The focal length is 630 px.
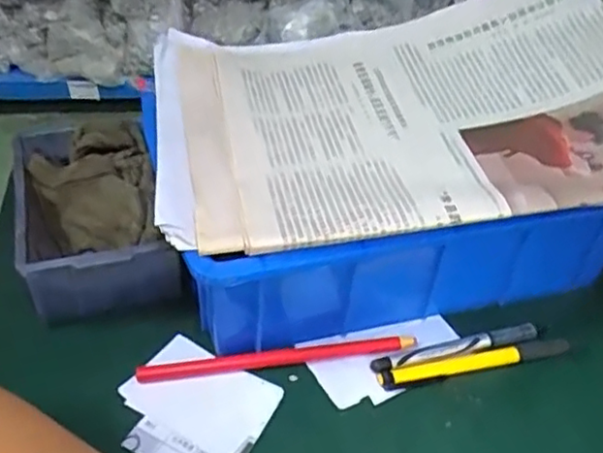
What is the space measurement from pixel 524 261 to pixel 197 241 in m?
0.206

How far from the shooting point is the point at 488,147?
0.376 metres

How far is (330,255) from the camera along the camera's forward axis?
0.332 metres

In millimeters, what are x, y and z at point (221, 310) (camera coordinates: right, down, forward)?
(-47, 49, 366)

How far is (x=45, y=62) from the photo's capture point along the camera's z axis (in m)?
2.111

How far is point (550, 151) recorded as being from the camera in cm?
36.3

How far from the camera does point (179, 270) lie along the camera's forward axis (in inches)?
15.76

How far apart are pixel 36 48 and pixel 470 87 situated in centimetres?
223.2

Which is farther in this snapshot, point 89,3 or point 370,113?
point 89,3

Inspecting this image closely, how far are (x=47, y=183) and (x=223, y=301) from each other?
16.2 cm

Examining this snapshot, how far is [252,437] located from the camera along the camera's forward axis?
1.114ft

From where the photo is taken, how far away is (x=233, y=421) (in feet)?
1.131

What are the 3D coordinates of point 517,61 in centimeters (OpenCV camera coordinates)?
(13.7, -10.5, 41.8)

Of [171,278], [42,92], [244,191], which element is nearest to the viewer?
[244,191]

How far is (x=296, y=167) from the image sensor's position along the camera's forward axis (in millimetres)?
370

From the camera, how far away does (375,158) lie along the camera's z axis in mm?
374

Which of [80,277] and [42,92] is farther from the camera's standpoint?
[42,92]

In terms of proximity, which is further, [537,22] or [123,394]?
[537,22]

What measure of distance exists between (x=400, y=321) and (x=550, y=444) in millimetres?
111

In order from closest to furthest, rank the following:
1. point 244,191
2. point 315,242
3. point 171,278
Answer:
point 315,242, point 244,191, point 171,278

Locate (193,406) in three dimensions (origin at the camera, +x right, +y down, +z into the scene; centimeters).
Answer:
(-6.1, 10.2, 35.1)

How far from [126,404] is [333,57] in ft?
0.904

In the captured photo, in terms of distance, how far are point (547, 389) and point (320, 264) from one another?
0.165 m
